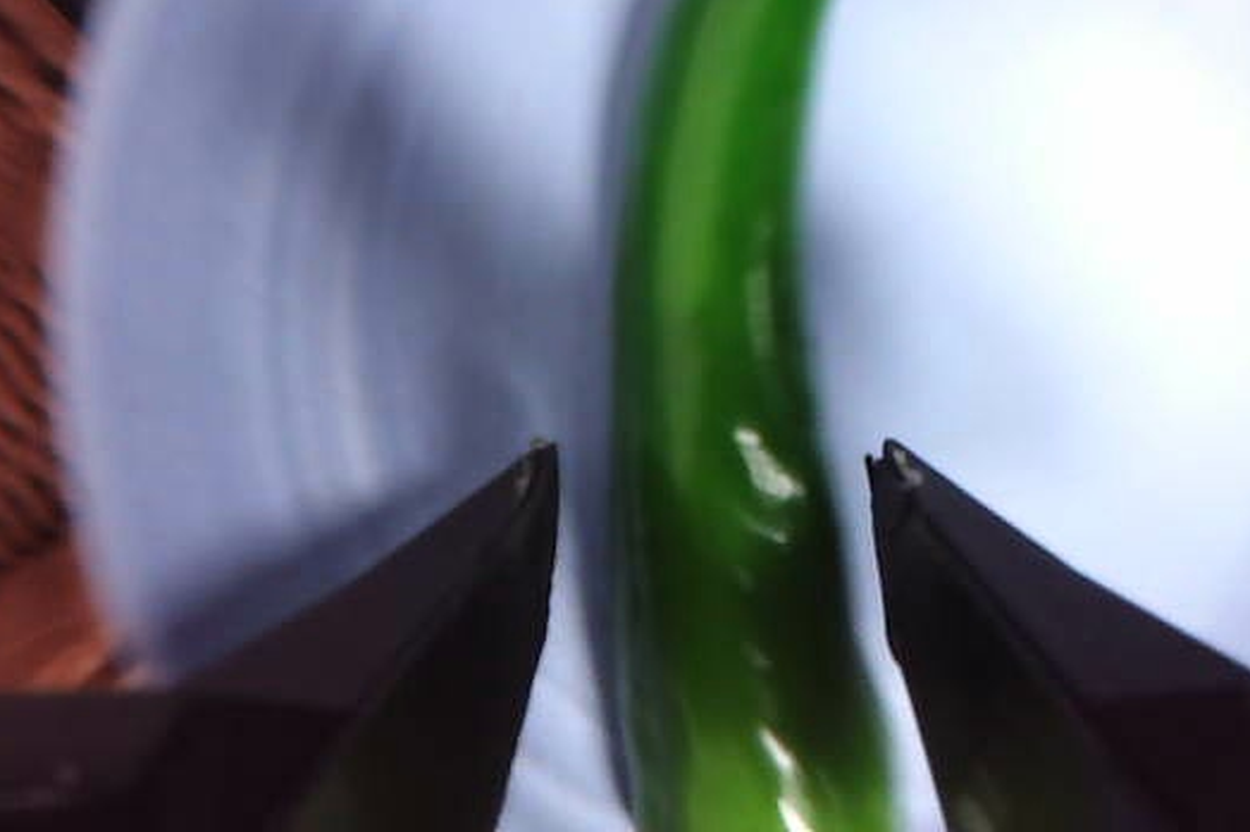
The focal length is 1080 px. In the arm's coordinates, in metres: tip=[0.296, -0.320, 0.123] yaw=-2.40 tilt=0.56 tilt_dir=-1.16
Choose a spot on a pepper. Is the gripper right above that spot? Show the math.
Pepper: pixel (745, 702)
Spot straight below the gripper: (693, 476)
Gap right in the picture ≈ 0.007 m
Gap up in the picture ≈ -0.031 m
Picture right, in the arm's axes = (cos(yaw), sin(yaw)) = (cos(-2.40), sin(-2.40)) = (-0.737, -0.675)
Picture up, in the arm's axes = (-sin(yaw), cos(yaw)) = (0.675, -0.737)
Move = gap right × picture right + gap up × picture up = 0.007 × (-0.737, -0.675) + (-0.031) × (0.675, -0.737) = (-0.026, 0.018) m
New position = tip + move = (0.296, -0.320) + (-0.026, 0.018) = (0.270, -0.302) m
Distance to move = √((-0.026)² + 0.018²) = 0.032 m
Lined up (within 0.02 m)? 0.032 ≥ 0.02, so no
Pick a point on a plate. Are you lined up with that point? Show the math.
Plate: pixel (1139, 158)
Spot straight below the gripper: (693, 476)
Gap right in the picture ≈ 0.083 m
Gap up in the picture ≈ 0.054 m
Picture right, in the arm's axes = (cos(yaw), sin(yaw)) = (cos(-2.40), sin(-2.40)) = (-0.737, -0.675)
Picture up, in the arm's axes = (-sin(yaw), cos(yaw)) = (0.675, -0.737)
Move = gap right × picture right + gap up × picture up = 0.083 × (-0.737, -0.675) + 0.054 × (0.675, -0.737) = (-0.025, -0.096) m
New position = tip + move = (0.296, -0.320) + (-0.025, -0.096) = (0.271, -0.416) m
Distance to move = √((-0.025)² + (-0.096)²) = 0.099 m
Lined up (within 0.02 m)? 0.099 ≥ 0.02, so no
